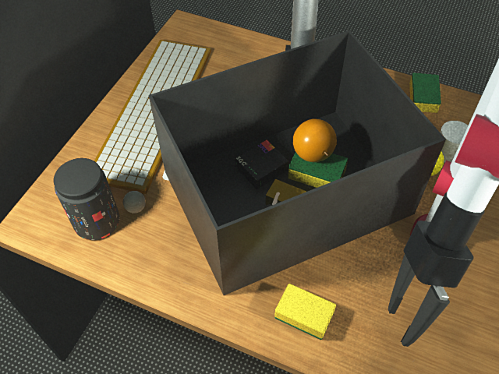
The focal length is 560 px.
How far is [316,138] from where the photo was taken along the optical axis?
3.404ft

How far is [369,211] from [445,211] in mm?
343

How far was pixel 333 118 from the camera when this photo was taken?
122.0 centimetres

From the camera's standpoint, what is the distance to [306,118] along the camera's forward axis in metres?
1.21

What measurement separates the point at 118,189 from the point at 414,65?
1.77 m

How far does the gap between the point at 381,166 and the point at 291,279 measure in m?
0.27

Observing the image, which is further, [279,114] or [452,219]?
[279,114]

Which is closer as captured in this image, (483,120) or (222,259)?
(483,120)

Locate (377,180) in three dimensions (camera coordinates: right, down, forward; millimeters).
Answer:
(207, -11, 904)

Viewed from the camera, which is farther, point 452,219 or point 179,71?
point 179,71

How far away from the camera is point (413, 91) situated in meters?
1.23

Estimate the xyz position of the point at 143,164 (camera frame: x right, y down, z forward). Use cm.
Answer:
(-21.5, -4.7, 113.8)

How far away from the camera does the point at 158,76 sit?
1.28m

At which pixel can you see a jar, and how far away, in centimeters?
(86, 198), 94.7 centimeters

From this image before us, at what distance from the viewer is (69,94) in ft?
4.25

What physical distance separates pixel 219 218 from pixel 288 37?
5.653 ft

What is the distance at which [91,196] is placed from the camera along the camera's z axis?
950 mm

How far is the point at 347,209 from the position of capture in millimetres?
937
